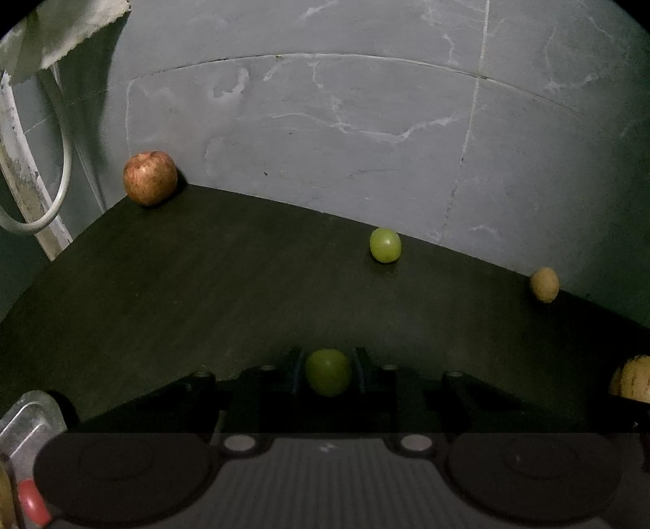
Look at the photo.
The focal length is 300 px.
What's the z-distance of the surface at [254, 516] from the camera (inches)?
1.5 in

Point to a red apple, then give the depth in inches. If something is missing from the image, reply "NOT_FOUND".
[151, 177], 10.0 in

Find a small brown round fruit and give the pixel. If something is missing from the image, reply "NOT_FOUND".
[544, 284]

Tell me how far into the scene the grey marbled wall at pixel [366, 121] sits, measured from the camera. In inches, please. If something is missing from the image, reply "NOT_FOUND".
7.8 in

Which has the larger distance to the camera, the surface at [404, 504] or the surface at [127, 176]?
the surface at [127, 176]

is there a dark table here
Return a boolean.
true

